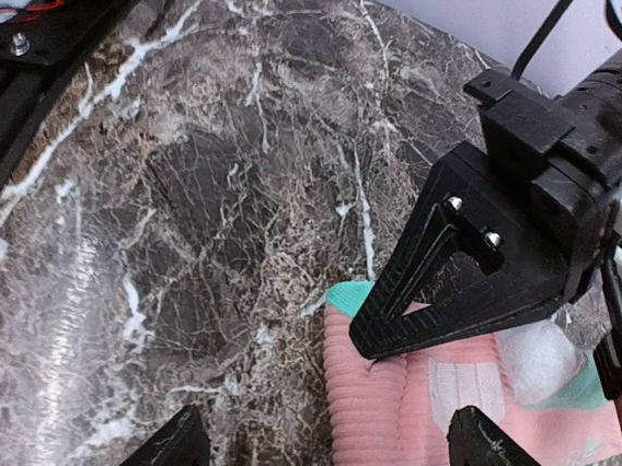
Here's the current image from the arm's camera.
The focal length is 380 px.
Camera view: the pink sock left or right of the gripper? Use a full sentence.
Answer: To grasp the pink sock, the jaws have to slide right.
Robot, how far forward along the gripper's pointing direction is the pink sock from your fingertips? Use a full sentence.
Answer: In the pointing direction, the distance still to close between the jaws and the pink sock is 0.034 metres.
